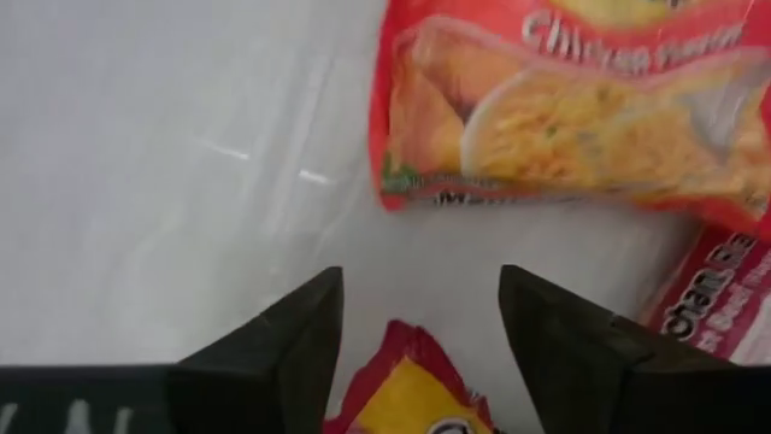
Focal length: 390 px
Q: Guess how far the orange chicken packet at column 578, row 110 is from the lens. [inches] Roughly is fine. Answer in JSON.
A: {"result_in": 5}
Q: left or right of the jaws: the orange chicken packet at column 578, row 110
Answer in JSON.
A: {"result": "right"}
